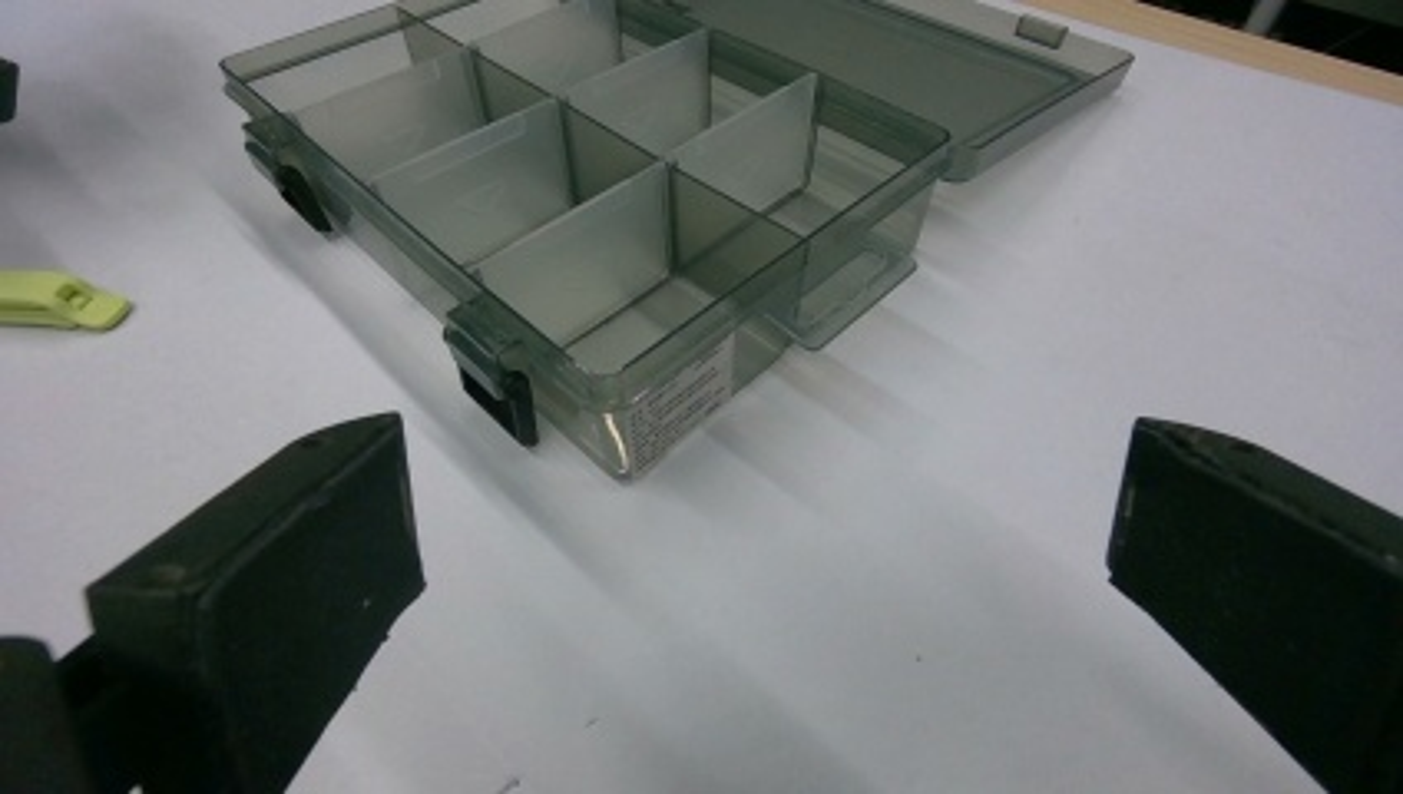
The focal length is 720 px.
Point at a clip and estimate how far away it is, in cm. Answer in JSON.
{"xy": [57, 302], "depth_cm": 20.9}
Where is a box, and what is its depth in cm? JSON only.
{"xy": [613, 200], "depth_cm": 18.6}
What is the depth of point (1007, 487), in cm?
17.6
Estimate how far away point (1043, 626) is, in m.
0.154
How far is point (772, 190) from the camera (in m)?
0.238
